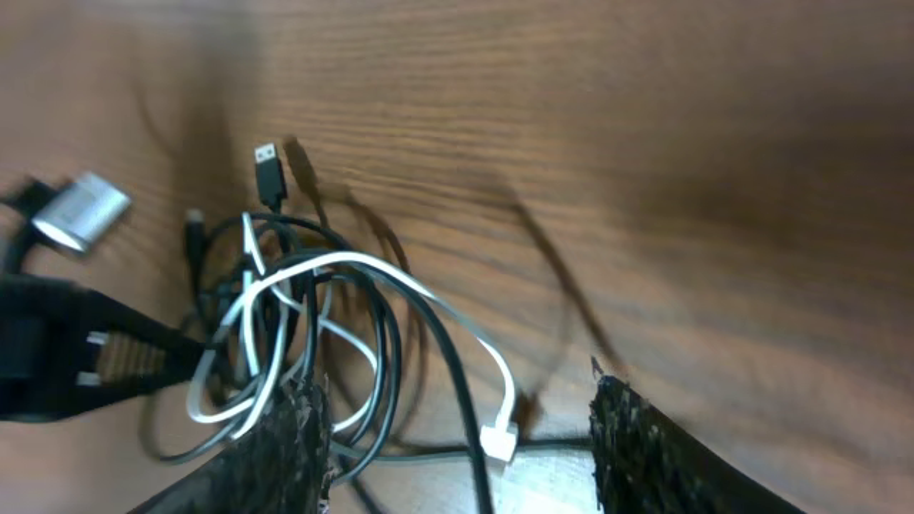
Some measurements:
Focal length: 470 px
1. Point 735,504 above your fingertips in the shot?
No.
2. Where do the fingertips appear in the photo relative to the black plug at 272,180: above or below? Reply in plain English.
In the photo, the fingertips are below the black plug at 272,180.
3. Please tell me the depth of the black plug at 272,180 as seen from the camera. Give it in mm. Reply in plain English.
270 millimetres from the camera.
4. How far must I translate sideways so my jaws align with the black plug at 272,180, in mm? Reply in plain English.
Roughly 107 millimetres left.
